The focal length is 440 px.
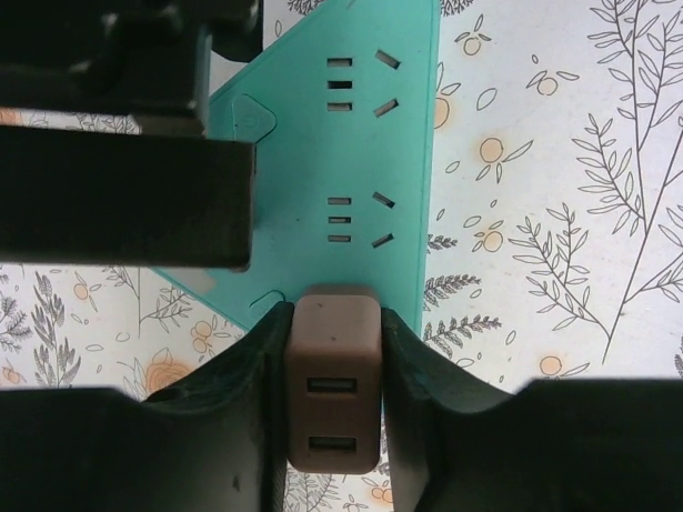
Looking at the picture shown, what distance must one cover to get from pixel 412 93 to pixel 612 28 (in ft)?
0.223

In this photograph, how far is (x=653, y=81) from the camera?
139mm

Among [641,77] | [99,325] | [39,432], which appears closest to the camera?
[39,432]

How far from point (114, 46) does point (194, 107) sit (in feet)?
0.036

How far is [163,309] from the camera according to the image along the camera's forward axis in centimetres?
22.3

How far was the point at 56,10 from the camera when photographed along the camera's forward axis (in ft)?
0.157

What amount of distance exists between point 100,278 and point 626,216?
242mm

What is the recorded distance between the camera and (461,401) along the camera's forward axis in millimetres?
70

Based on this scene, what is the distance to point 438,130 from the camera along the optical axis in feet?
0.527

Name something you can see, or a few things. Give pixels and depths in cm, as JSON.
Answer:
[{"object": "brown plug", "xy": [334, 381], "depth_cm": 11.0}, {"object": "teal socket", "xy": [359, 159], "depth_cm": 13.8}]

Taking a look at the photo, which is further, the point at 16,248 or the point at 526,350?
the point at 526,350

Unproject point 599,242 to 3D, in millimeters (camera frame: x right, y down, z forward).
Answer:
(92, -5, 157)

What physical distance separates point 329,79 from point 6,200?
94 millimetres

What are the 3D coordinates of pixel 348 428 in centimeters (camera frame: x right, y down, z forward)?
(0.2, 4.4, 11.2)

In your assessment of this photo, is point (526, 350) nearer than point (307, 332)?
No

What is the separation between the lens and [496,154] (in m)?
0.158

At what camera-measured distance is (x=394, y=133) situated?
0.135m

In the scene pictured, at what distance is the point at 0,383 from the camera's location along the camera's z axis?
0.282m
